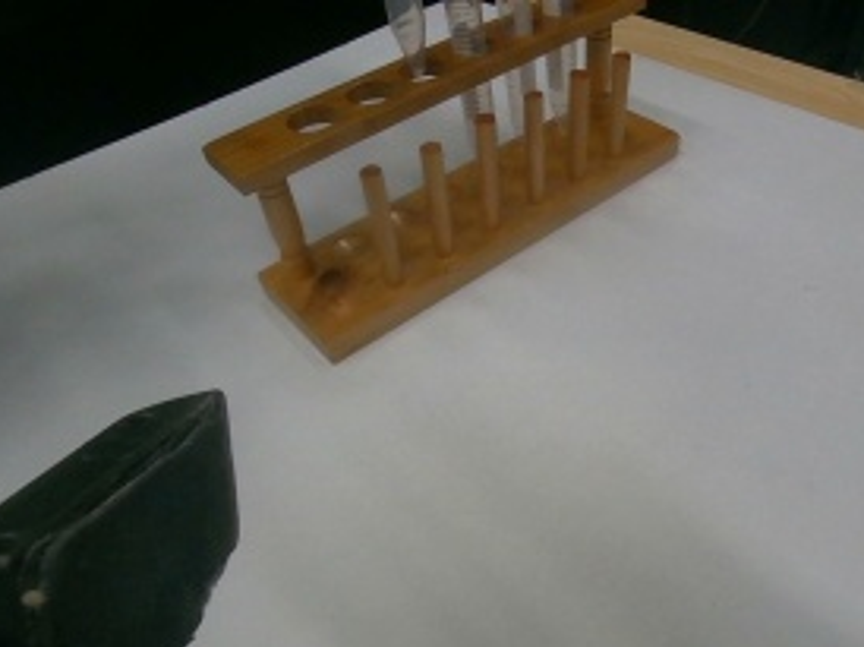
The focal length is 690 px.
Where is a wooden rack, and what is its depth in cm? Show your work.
Location: (357, 279)
Edges: (279, 249), (627, 92)
Span in the image = sqrt((627 - 279)^2 + (249 - 92)^2) = 382 px
Real span ≈ 19.4 cm
Distance from the camera = focal length * real span / span in the image = 690 * 19.4 / 382 = 35.0 cm
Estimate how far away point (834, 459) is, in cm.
26.1
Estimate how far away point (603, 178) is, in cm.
36.9
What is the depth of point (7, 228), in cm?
40.5
